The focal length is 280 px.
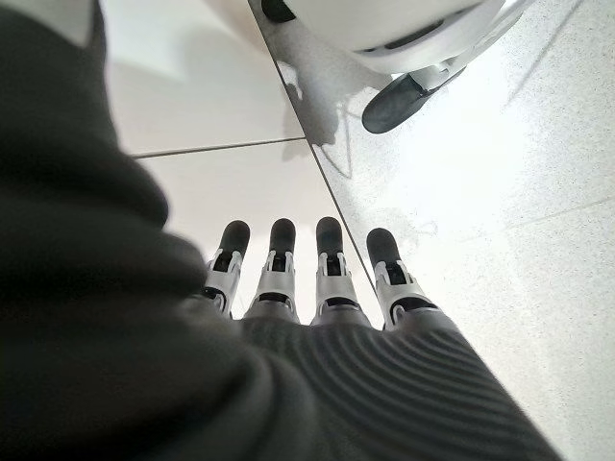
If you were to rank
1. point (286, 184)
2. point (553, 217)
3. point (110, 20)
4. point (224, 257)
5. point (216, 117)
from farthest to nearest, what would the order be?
point (553, 217) → point (286, 184) → point (216, 117) → point (110, 20) → point (224, 257)

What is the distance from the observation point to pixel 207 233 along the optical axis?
0.727ft

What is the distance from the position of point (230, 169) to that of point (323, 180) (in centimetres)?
26.8

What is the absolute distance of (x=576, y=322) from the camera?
532mm

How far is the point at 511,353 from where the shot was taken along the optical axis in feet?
1.920

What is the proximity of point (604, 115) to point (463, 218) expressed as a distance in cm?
25.4

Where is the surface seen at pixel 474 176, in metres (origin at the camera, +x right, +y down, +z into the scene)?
(0.352, -0.104, 0.527)

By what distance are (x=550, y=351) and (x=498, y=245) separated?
9.60 inches

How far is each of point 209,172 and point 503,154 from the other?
52.5 centimetres

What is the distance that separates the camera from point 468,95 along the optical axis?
494 millimetres

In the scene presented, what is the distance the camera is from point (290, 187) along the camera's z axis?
385 millimetres

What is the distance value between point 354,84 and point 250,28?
0.215 metres

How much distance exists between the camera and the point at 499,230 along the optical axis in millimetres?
539

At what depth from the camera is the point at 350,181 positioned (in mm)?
600

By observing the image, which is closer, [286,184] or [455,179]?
[286,184]

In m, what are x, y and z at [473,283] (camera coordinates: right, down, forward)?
(0.385, 0.103, 0.578)

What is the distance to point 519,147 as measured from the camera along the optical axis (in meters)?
0.490

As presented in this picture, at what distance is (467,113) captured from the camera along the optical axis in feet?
1.649

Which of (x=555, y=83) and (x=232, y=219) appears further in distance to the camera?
(x=555, y=83)

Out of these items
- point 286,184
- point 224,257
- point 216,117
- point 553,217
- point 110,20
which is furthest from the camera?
point 553,217

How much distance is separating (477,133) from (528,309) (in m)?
0.358

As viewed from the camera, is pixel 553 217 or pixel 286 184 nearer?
pixel 286 184

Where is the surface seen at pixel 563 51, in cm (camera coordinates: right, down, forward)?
(43.6, -28.2, 42.9)
